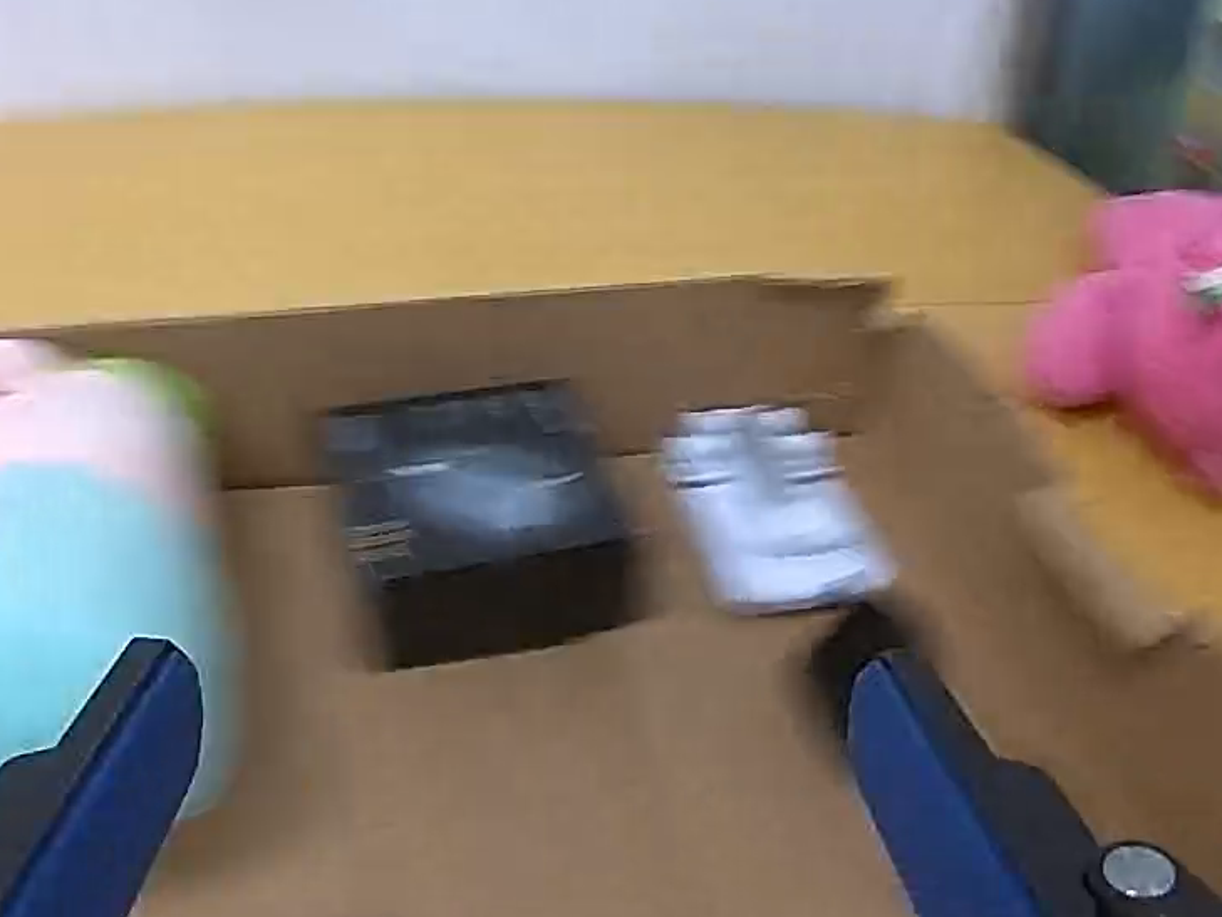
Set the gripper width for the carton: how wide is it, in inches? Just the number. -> 3.8
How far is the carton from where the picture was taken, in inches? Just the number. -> 13.9
